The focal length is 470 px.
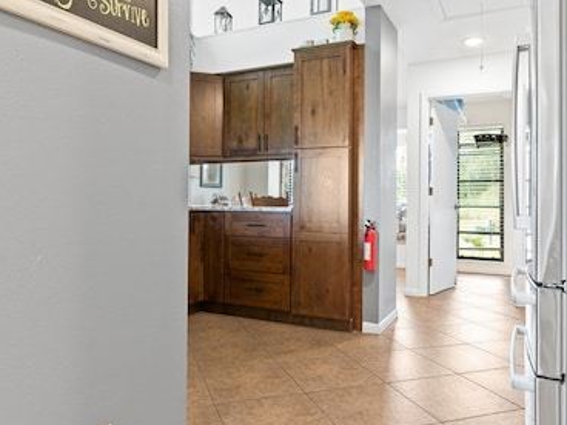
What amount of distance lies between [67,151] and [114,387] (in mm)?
587

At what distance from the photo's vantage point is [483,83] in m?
5.01

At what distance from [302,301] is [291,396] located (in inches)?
56.1

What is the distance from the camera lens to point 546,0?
1445 mm

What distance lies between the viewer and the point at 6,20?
0.91 meters

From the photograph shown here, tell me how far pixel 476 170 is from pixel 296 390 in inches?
225

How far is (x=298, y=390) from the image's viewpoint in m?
2.44

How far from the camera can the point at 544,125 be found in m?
1.44

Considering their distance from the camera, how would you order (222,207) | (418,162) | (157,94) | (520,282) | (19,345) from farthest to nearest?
(418,162), (222,207), (520,282), (157,94), (19,345)

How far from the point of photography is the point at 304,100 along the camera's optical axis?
3744 mm

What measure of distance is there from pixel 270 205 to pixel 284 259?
699mm

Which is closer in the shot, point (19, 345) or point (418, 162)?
point (19, 345)

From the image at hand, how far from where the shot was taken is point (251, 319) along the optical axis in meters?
3.99

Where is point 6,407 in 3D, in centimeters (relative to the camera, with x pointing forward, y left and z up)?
(91, 54, -38)

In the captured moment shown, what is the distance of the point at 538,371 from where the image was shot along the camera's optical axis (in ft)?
4.86

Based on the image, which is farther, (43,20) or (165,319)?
(165,319)

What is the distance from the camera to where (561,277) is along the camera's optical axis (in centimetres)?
144

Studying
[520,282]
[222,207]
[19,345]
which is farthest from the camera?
[222,207]

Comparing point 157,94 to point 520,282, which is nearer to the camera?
point 157,94

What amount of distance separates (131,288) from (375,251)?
264cm

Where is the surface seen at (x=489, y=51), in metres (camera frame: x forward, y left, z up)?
(4.88, -2.12, 1.66)

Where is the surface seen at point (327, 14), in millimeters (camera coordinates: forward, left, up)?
(4019, -375, 1683)

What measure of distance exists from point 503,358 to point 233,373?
1.73 meters
